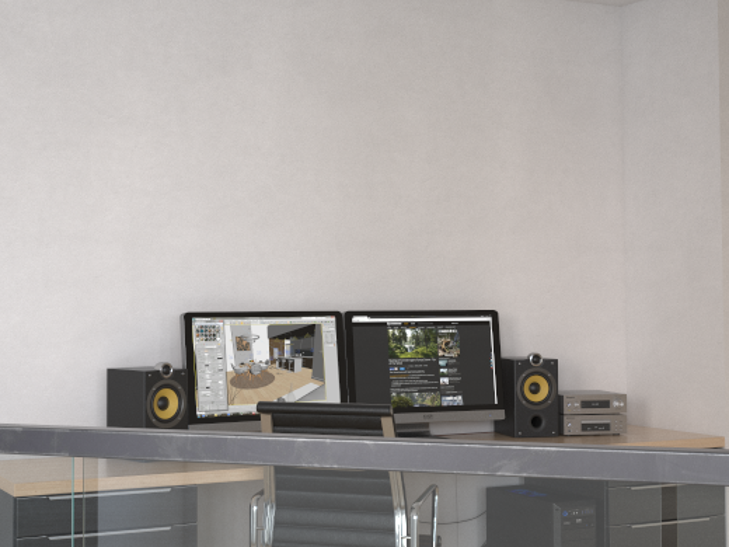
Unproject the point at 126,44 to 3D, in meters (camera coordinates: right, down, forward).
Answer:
(-0.91, -0.88, 4.71)

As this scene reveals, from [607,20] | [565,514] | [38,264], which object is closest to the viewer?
[565,514]

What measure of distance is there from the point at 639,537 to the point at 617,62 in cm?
427

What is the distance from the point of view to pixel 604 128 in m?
5.87

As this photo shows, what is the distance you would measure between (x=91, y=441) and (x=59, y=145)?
8.53 feet

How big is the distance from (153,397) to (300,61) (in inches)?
61.2

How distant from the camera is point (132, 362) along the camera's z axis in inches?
185

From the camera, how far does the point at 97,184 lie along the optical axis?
15.2 ft

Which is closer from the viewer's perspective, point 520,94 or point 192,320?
point 192,320

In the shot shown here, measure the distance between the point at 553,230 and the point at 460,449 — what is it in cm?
379

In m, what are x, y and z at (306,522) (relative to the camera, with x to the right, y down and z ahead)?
(-0.10, 0.42, 2.10)

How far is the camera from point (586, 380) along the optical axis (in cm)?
578

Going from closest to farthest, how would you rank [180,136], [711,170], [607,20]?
[180,136] → [711,170] → [607,20]

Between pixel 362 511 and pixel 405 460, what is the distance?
0.40 feet

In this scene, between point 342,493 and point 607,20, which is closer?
point 342,493

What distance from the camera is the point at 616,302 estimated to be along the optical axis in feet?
19.3

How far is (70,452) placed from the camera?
7.19 ft

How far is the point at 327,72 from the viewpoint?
5149 mm

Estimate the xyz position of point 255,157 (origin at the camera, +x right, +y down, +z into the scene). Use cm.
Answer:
(-44, -47, 498)

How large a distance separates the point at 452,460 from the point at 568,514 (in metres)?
0.20

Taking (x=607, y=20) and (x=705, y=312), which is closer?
(x=705, y=312)

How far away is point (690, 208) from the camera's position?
18.2ft

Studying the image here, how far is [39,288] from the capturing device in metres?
4.53
